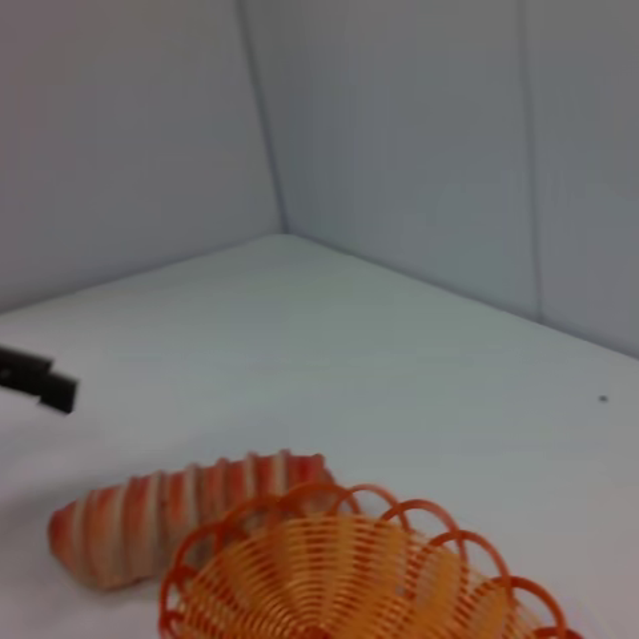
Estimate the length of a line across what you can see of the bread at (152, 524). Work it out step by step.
Real size ≈ 14.0 cm
Edges: (54, 557), (325, 466)
Size in the image = √((325 − 54)² + (557 − 466)²) = 286 px
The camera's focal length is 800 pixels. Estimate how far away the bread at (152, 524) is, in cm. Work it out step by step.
Distance from the camera = focal length × real size / size in the image = 800 × 14.0 / 286 = 39.2 cm
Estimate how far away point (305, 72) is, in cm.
79.6
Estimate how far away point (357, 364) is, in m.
0.605
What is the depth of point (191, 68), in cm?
85.2
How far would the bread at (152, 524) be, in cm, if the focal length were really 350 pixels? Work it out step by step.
Distance from the camera = focal length × real size / size in the image = 350 × 14.0 / 286 = 17.1 cm
